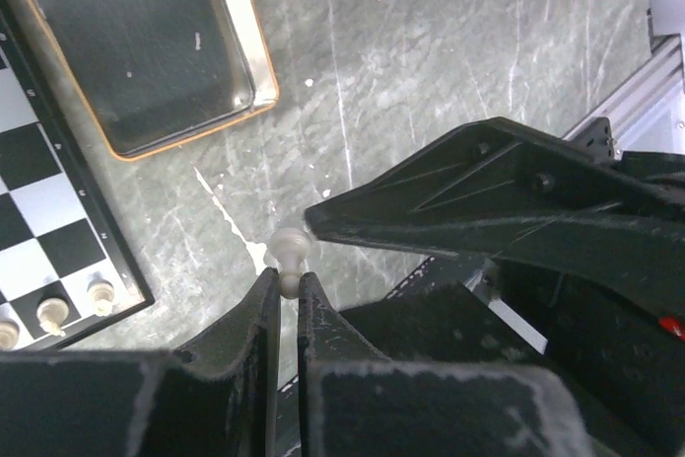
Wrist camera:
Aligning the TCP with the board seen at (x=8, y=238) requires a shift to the left.
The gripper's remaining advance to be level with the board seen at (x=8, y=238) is 7.5 centimeters.
